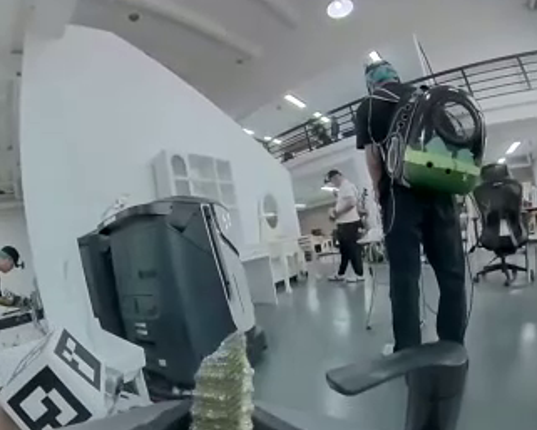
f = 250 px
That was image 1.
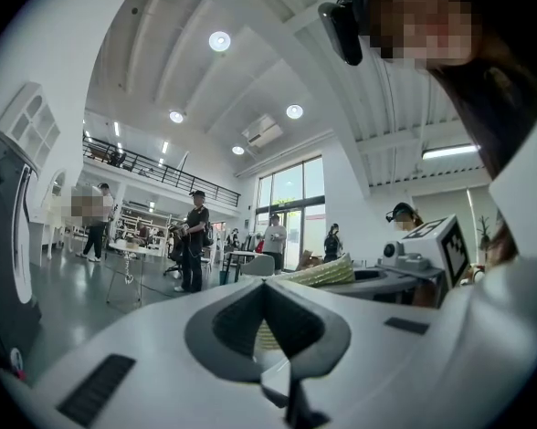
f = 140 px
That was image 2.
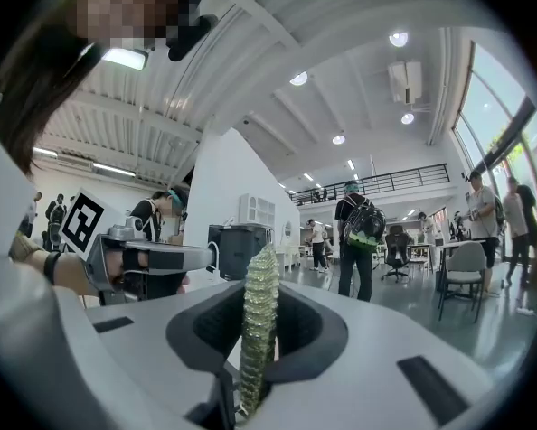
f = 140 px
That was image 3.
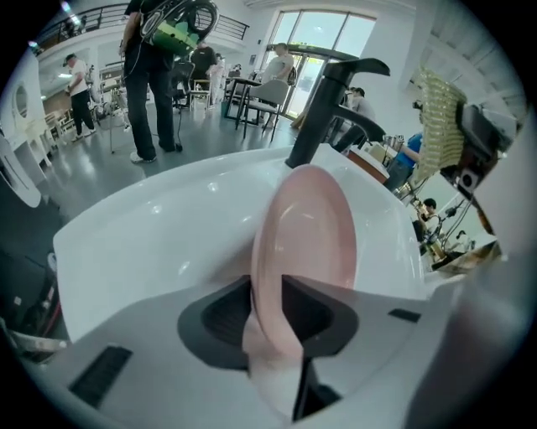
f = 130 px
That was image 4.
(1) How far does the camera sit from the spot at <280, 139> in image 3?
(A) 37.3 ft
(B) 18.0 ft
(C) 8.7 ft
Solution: (B) 18.0 ft
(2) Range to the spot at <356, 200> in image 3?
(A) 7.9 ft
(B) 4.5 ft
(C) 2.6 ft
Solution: (B) 4.5 ft
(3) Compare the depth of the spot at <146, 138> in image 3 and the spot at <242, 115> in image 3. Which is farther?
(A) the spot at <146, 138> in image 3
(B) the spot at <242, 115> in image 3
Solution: (A) the spot at <146, 138> in image 3
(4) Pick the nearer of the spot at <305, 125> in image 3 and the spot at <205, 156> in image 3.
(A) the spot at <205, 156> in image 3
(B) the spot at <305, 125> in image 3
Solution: (A) the spot at <205, 156> in image 3
